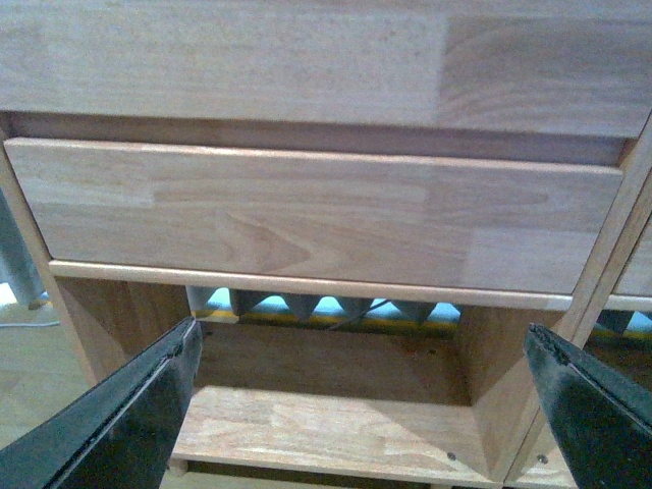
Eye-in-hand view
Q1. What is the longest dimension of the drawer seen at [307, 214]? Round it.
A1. About 21 inches

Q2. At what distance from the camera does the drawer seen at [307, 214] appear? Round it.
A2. About 15 inches

